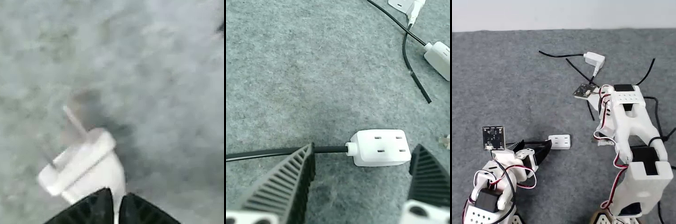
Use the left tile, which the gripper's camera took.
The distance from the camera to point (143, 112) is 5 inches.
The distance from the camera to the small white two-prong plug at (80, 168) is 5 inches.
The distance from the camera to point (67, 121) is 5 inches.
The distance from the camera to point (109, 156) is 5 inches.
The distance from the camera to point (62, 85) is 5 inches.
The distance from the camera to point (130, 171) is 5 inches.
From where the picture was taken, point (144, 154) is about 5 inches away.
